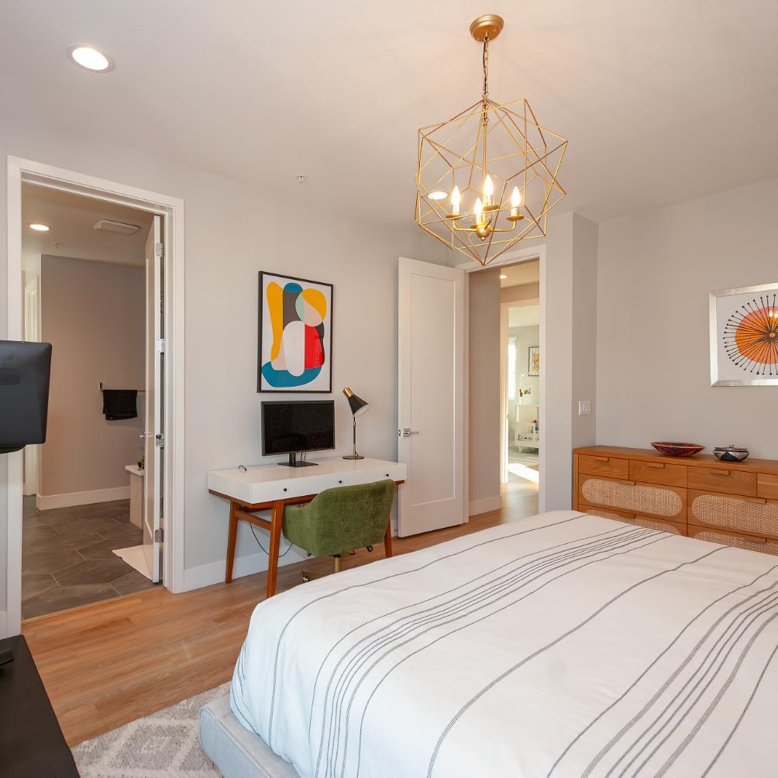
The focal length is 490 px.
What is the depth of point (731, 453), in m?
3.183
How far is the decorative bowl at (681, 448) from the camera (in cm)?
348.8
